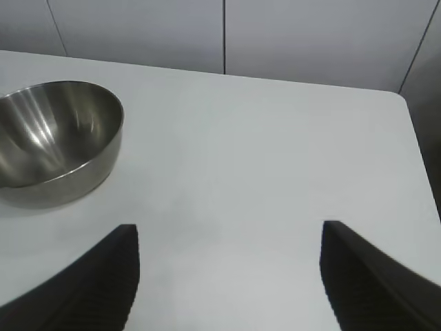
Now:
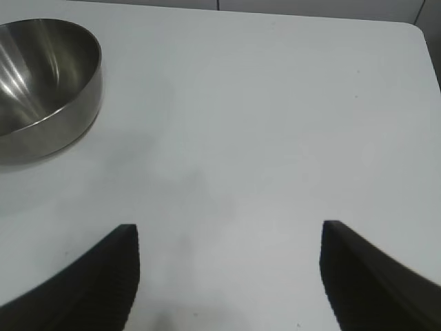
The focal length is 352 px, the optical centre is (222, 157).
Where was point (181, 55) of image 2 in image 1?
[190, 113]
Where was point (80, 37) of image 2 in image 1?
[105, 97]
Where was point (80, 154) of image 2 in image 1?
[98, 200]
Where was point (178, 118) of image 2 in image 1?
[186, 171]
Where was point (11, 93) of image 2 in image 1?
[38, 142]
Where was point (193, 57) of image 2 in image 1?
[201, 116]
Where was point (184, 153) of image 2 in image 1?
[191, 202]
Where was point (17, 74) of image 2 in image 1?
[45, 125]
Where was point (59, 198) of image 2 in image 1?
[78, 239]
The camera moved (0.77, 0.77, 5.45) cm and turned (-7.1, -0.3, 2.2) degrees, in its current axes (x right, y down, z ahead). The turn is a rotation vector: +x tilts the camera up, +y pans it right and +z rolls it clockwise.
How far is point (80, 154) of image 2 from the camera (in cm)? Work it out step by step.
Match in image 1: (98, 200)
Lens distortion: small
With the camera's turn undone = (98, 200) rotated by (7.1, 0.3, -2.2) degrees = (102, 161)
Parallax in x = 102 - 80 = 22 px
Pixels from centre = 102 - 222 = -120 px
Depth = (focal length * move right - pixels from centre * move ahead) / parallax = (352 * 0.77 - (-120) * 5.45) / 22 = (271.04 - (-654)) / 22 = 925.04 / 22 = 42.0 cm
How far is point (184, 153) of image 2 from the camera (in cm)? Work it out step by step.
Match in image 1: (191, 202)
Lens distortion: small
With the camera's turn undone = (191, 202) rotated by (7.1, 0.3, -2.2) degrees = (194, 159)
Parallax in x = 194 - 184 = 10 px
Pixels from centre = 194 - 222 = -28 px
Depth = (focal length * move right - pixels from centre * move ahead) / parallax = (352 * 0.77 - (-28) * 5.45) / 10 = (271.04 - (-152.6)) / 10 = 423.64 / 10 = 42.4 cm
